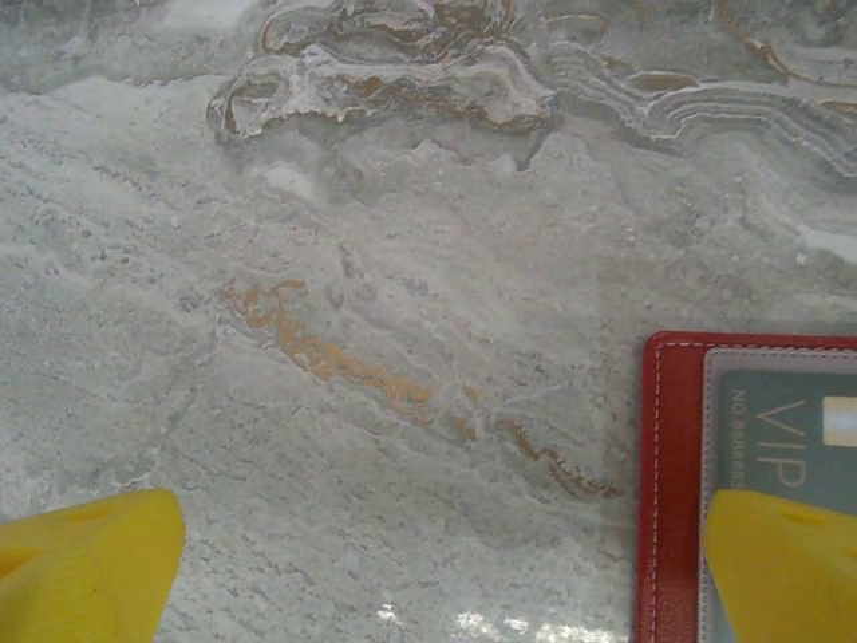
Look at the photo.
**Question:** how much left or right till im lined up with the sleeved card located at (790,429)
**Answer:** 8.0 centimetres to the right

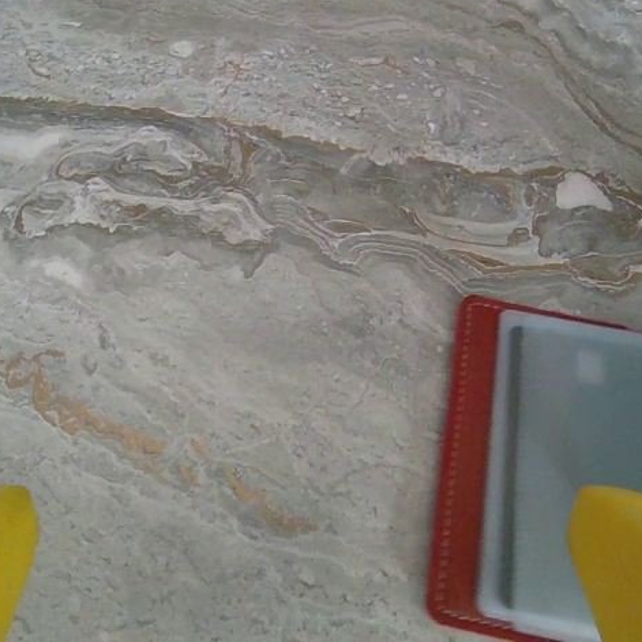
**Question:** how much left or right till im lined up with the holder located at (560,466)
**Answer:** 8.4 centimetres to the right

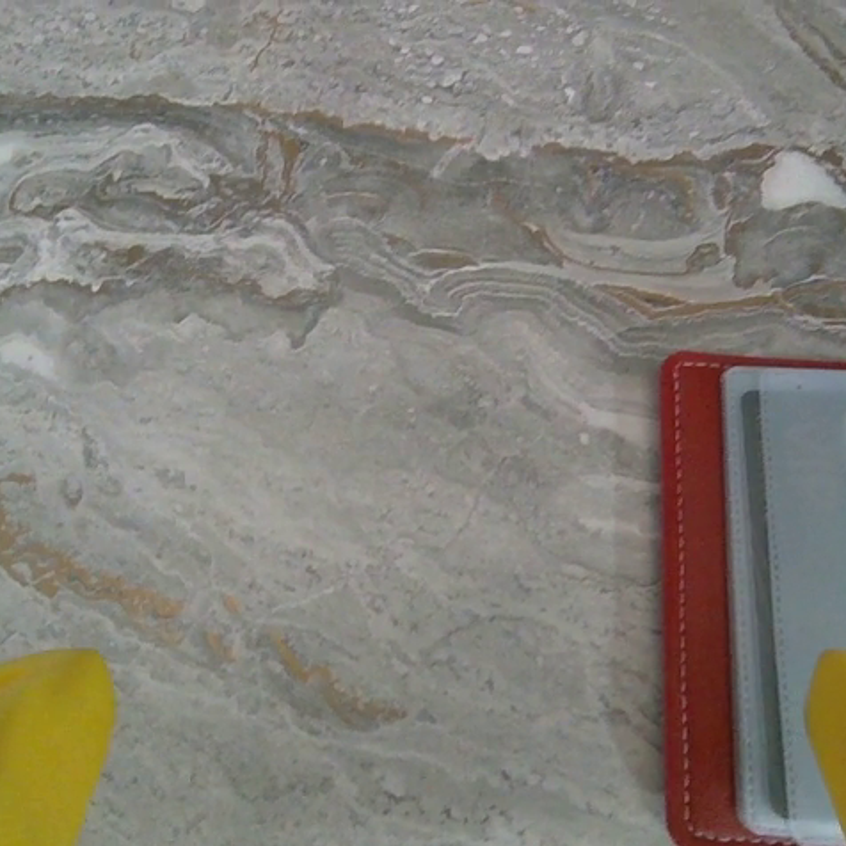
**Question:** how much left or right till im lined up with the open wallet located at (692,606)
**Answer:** 5.0 centimetres to the right

